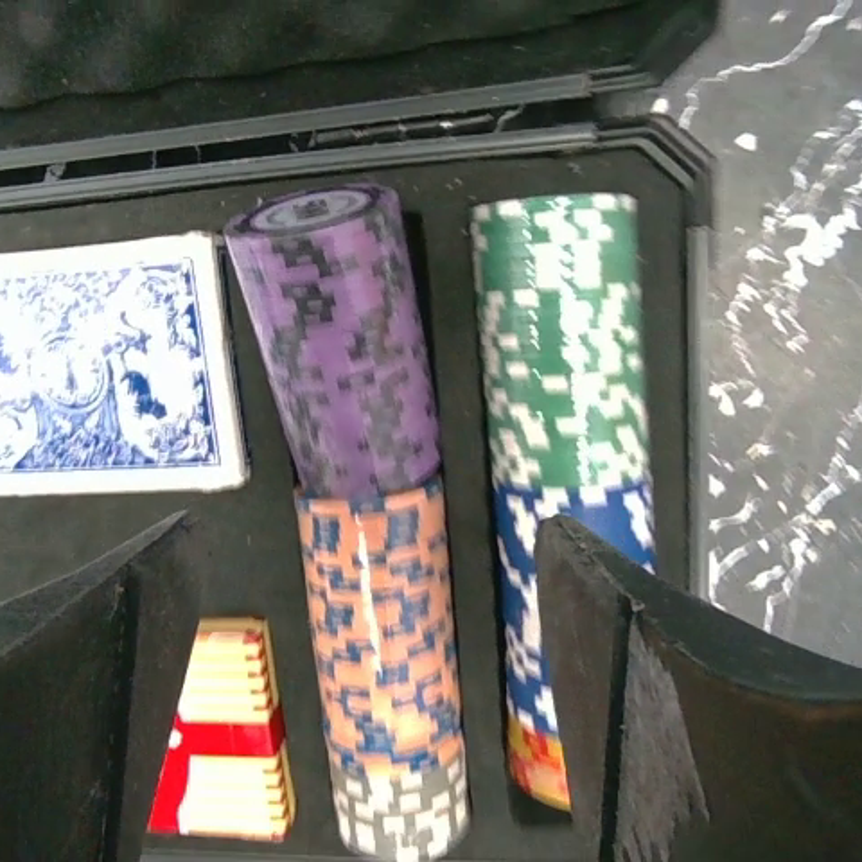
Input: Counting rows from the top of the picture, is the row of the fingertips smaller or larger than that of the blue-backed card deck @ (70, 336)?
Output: larger
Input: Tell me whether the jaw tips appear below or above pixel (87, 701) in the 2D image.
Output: above
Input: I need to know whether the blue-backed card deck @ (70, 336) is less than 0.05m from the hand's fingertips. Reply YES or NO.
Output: NO
